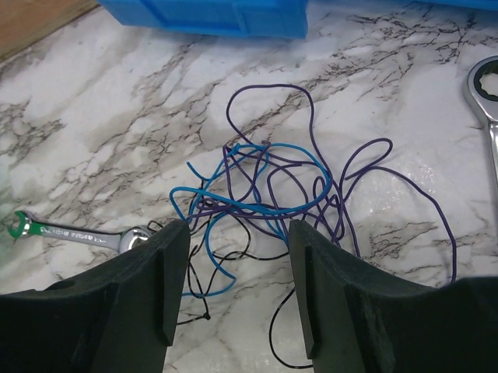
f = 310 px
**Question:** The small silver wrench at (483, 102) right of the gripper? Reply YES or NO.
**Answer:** YES

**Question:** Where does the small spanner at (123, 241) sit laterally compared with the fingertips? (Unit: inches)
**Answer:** Maybe 3.7 in to the left.

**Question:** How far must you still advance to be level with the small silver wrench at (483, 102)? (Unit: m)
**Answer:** Roughly 0.071 m.

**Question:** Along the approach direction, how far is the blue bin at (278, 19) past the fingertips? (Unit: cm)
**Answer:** Estimated 11.7 cm.

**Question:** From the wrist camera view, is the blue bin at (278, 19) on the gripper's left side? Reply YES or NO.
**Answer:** NO

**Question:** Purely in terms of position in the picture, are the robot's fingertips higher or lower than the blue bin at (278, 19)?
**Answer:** The robot's fingertips are lower in the picture.

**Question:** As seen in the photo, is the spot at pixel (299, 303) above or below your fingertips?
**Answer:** In the photo, the spot at pixel (299, 303) is below the fingertips.

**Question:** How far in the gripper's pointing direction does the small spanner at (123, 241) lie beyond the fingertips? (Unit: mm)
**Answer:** It's 40 mm.

